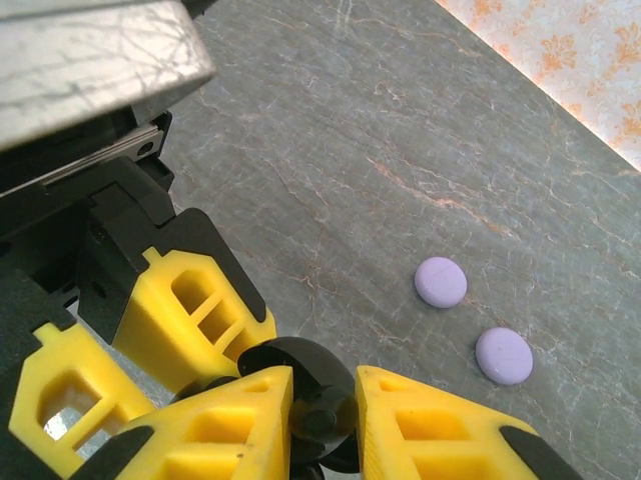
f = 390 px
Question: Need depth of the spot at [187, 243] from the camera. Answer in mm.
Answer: 102 mm

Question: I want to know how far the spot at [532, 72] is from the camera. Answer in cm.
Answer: 58.5 cm

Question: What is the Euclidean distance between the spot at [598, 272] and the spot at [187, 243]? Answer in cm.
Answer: 46.3 cm

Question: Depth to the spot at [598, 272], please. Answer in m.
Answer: 0.421 m

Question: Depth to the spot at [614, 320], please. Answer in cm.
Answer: 39.4 cm

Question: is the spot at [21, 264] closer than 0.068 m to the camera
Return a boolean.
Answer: false

